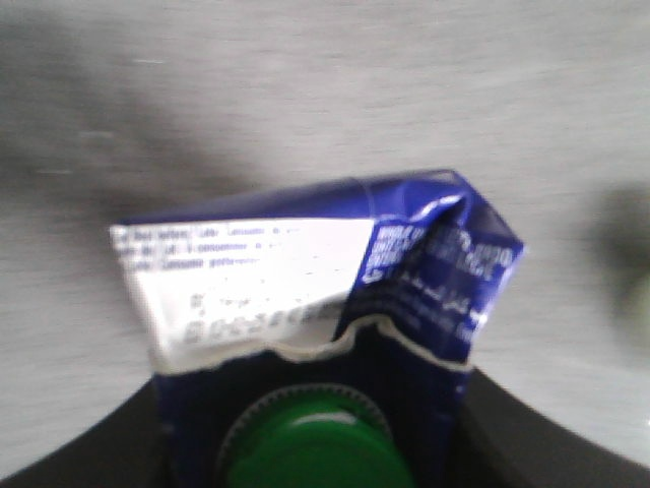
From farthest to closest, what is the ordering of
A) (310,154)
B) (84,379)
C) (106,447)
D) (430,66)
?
(430,66), (310,154), (84,379), (106,447)

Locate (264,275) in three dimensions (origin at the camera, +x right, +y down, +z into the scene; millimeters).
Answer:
(-9, 8, 70)

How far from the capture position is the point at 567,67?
1.183ft

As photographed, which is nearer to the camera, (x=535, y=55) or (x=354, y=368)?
(x=354, y=368)

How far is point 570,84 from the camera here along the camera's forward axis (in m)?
0.360

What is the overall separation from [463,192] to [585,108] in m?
0.336

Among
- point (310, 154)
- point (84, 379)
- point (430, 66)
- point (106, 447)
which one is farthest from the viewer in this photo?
point (430, 66)

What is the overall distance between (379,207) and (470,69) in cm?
29.8

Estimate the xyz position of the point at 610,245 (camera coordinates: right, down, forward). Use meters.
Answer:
(0.200, 0.017, 0.352)

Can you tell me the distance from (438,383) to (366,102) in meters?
0.259

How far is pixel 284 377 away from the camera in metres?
0.079

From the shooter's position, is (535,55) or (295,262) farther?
(535,55)

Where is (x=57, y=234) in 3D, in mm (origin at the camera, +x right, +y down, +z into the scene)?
(-139, 7, 260)

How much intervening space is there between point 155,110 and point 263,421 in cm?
24.2

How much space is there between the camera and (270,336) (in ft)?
0.252

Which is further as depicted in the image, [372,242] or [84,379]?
[84,379]

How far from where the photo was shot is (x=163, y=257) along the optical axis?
6.3 cm

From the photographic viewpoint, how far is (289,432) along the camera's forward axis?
0.234ft

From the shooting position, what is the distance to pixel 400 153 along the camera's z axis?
0.319 metres

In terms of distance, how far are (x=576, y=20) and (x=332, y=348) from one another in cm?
37.8

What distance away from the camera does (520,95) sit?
0.347 meters

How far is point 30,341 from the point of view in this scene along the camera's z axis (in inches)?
9.87

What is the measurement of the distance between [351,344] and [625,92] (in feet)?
1.246
